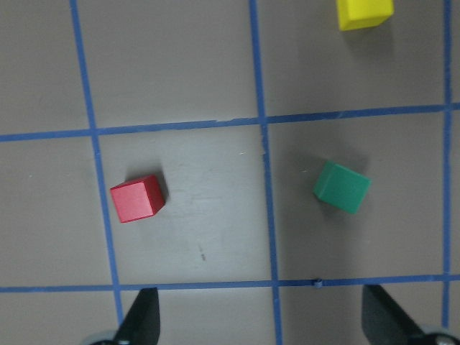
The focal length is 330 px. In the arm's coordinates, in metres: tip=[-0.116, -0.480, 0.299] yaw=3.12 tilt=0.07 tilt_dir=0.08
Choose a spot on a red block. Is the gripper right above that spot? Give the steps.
Red block: at (138, 198)
Going straight down, the gripper lands at: (257, 187)
Offset right in the picture ≈ -0.153 m
Offset up in the picture ≈ -0.002 m
Picture right, in the arm's axes = (cos(yaw), sin(yaw)) = (cos(3.12), sin(3.12)) = (-1.000, 0.022)
Picture up, in the arm's axes = (-sin(yaw), cos(yaw)) = (-0.022, -1.000)
Move = offset right × picture right + offset up × picture up = -0.153 × (-1.000, 0.022) + (-0.002) × (-0.022, -1.000) = (0.153, -0.001) m
Target = tip + move = (-0.116, -0.480) + (0.153, -0.001) = (0.037, -0.481) m
Distance to move = √(0.153² + (-0.001)²) = 0.153 m
Lined up (within 0.02 m)? 0.153 ≥ 0.02, so no
